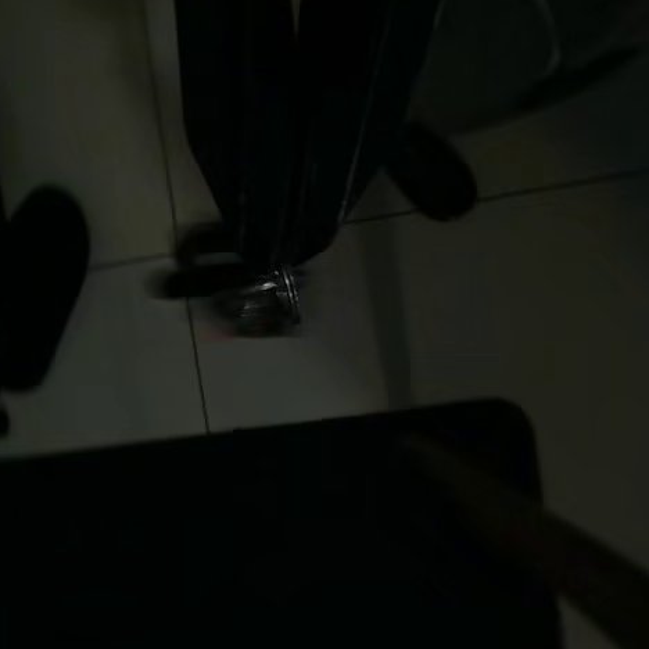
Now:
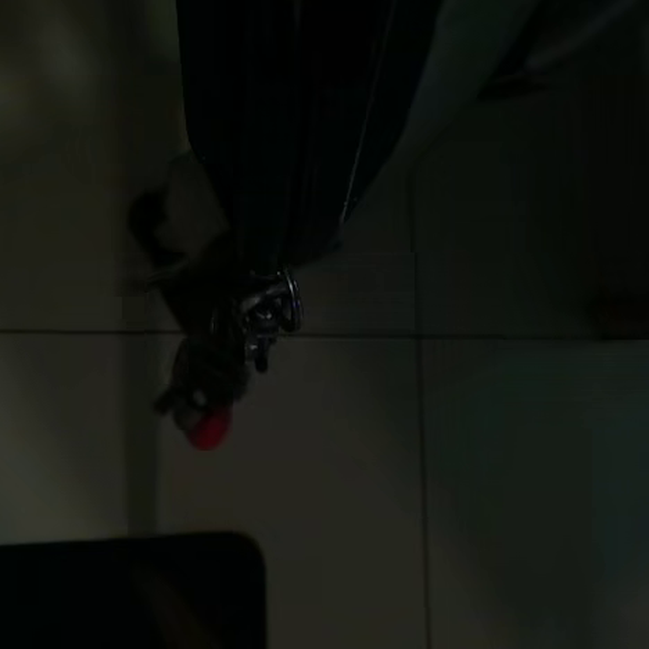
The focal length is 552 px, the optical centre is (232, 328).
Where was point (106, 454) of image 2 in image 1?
[352, 340]
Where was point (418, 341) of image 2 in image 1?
out of view
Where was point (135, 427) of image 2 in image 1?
[376, 312]
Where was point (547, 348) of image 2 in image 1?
out of view
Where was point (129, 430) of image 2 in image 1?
[371, 315]
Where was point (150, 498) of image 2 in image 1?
[399, 377]
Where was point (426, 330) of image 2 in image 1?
out of view
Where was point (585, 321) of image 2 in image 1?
out of view
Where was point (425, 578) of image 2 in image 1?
out of view
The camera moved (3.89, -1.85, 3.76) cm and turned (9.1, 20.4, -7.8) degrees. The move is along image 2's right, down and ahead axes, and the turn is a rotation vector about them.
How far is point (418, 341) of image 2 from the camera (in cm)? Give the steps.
Same point in image 1: out of view, so can't triangulate
Depth ≈ 71.7 cm
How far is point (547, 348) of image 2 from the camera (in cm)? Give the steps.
Same point in image 1: out of view, so can't triangulate
Depth ≈ 77.6 cm
